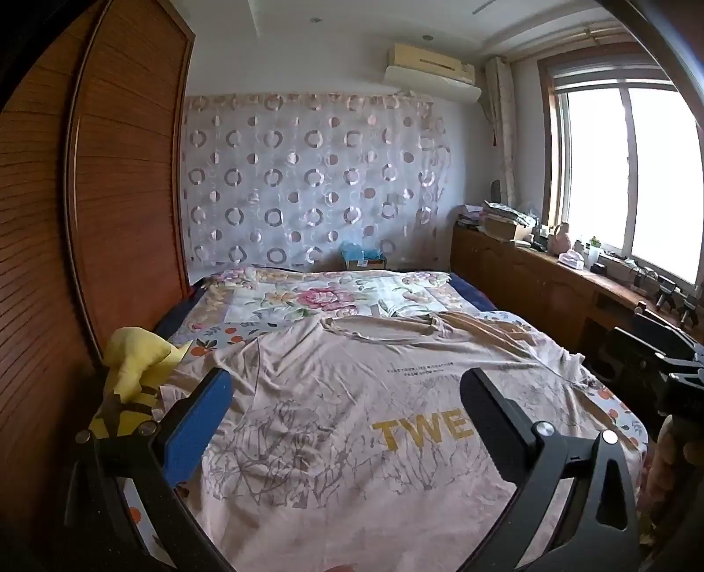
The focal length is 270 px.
(1) For the yellow garment @ [137, 365] and the beige T-shirt @ [352, 423], whose distance to the camera is larger? Answer in JSON.
Solution: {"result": "yellow garment"}
(2) For point [140, 397] and the bed @ [308, 295], whose distance to the camera is larger? Answer in JSON.
Solution: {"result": "bed @ [308, 295]"}
(3) For point [375, 195] and point [434, 370], whose distance to the camera is larger? Answer in JSON.
Solution: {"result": "point [375, 195]"}
(4) For point [429, 317] and point [232, 174], whose distance to the camera is larger? Answer in JSON.
Solution: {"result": "point [232, 174]"}
(5) So how far away from us is point [335, 404] in this picture, in meters? Answer in JSON.
Solution: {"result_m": 0.292}
(6) depth from camera for point [416, 405]
Give it in meters. Answer in JSON.
Solution: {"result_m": 0.290}
(7) What's the spatial distance between the yellow garment @ [137, 365] and point [335, 404], in meters? Answer in JSON.
Solution: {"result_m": 0.373}
